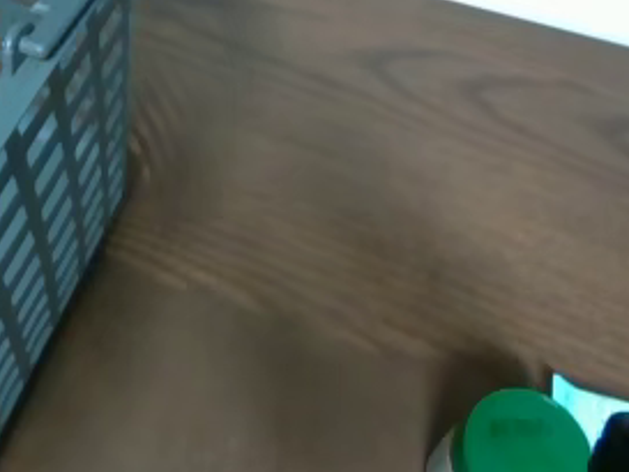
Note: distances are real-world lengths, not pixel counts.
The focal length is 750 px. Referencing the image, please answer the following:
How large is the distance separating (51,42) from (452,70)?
1.479ft

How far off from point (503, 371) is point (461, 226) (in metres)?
0.109

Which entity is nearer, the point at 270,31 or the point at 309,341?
the point at 309,341

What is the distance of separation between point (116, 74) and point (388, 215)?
0.821ft

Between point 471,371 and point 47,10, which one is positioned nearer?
point 47,10

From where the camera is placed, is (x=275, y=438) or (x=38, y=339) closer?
(x=38, y=339)

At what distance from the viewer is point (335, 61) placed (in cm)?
62.9

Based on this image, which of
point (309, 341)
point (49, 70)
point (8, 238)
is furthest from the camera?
point (309, 341)

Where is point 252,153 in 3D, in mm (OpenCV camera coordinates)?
(-49, -64, 573)

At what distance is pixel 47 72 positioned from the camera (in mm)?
245

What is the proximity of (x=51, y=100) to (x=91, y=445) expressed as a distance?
24.3 centimetres

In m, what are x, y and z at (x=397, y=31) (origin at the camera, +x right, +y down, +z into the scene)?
(0.070, -0.179, 0.656)

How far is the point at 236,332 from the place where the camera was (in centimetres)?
50.0

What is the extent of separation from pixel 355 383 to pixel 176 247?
0.505ft

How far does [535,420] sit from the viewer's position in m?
0.408

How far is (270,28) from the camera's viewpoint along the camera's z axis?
0.640 metres

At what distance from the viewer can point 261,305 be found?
1.677ft

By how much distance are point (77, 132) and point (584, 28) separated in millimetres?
498

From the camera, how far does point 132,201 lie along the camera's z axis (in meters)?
0.539

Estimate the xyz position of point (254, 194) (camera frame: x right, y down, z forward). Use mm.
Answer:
(-46, -31, 554)

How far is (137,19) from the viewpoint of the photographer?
62.9 cm

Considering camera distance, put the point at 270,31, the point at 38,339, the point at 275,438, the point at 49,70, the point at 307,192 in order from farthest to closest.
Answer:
the point at 270,31, the point at 307,192, the point at 275,438, the point at 38,339, the point at 49,70

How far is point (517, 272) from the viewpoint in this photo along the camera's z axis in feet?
1.798
